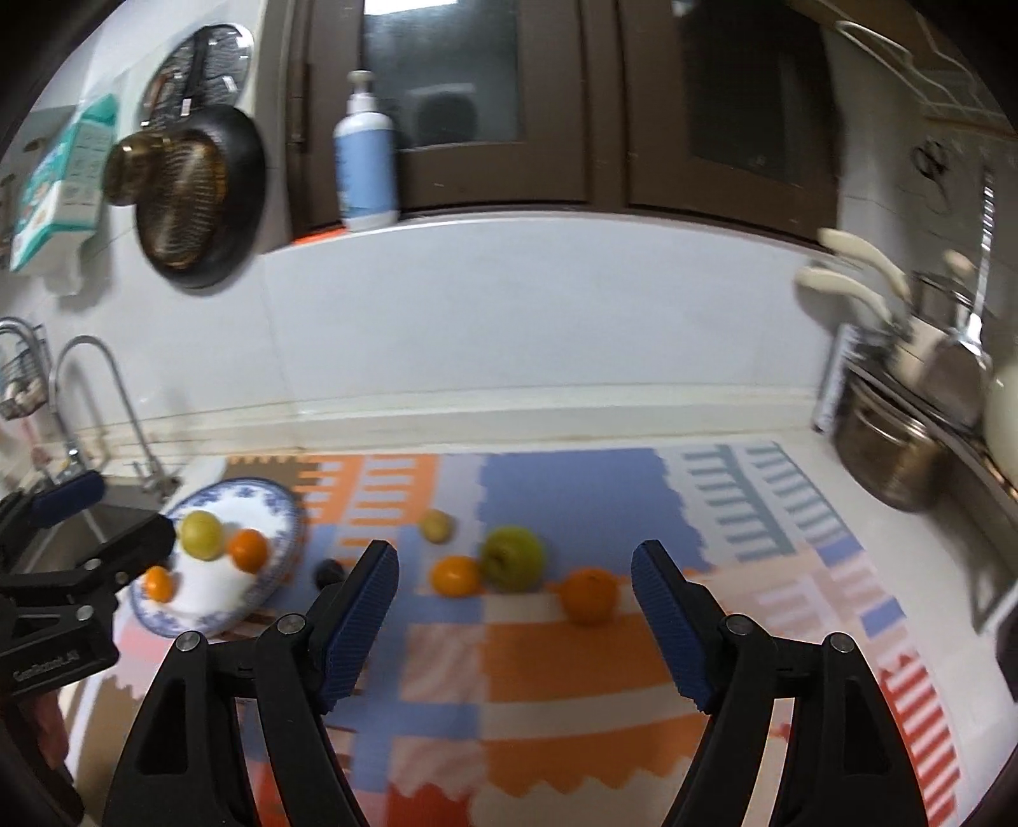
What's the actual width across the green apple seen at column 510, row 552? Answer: About 45mm.
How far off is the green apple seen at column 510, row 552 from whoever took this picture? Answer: About 257mm.
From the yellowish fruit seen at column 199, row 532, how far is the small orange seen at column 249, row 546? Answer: About 63mm.
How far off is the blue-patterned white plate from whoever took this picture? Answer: About 245mm.
